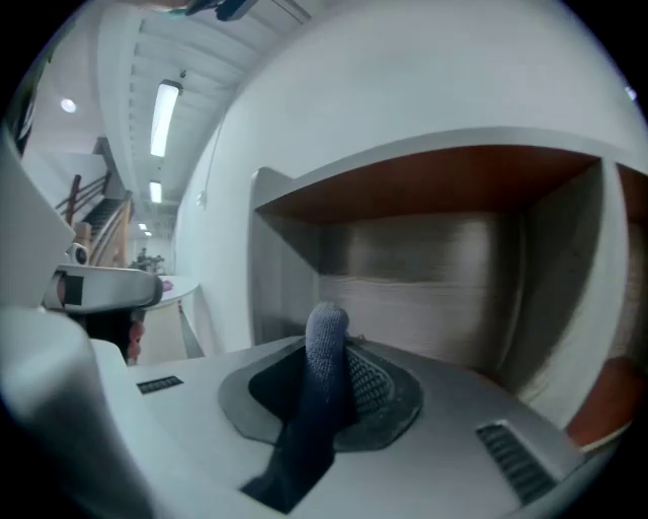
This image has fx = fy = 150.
Query: For this image, determine the depth of the spot at (333, 232).
a) 10.0 inches
b) 20.7 inches
Result: a
Query: Depth to the spot at (272, 122), please.
a) 3.5 inches
b) 9.4 inches
c) 5.8 inches
d) 15.4 inches
Result: d
Query: Identify the one closer to the camera: the dark blue cloth at (327, 354) or the spot at (261, 234).
a) the dark blue cloth at (327, 354)
b) the spot at (261, 234)
Result: a
Query: What's the depth of the spot at (353, 332) in this frame?
a) 4.6 inches
b) 9.1 inches
Result: b
Query: Say the depth of the spot at (216, 285).
a) 25.3 inches
b) 15.0 inches
c) 5.3 inches
d) 8.9 inches
Result: a
Query: How far off is the spot at (276, 172) from whoever took this picture?
a) 3.8 inches
b) 7.5 inches
Result: b
Query: Depth estimate for the spot at (384, 151), please.
a) 0.6 inches
b) 1.8 inches
c) 3.1 inches
d) 1.1 inches
Result: c
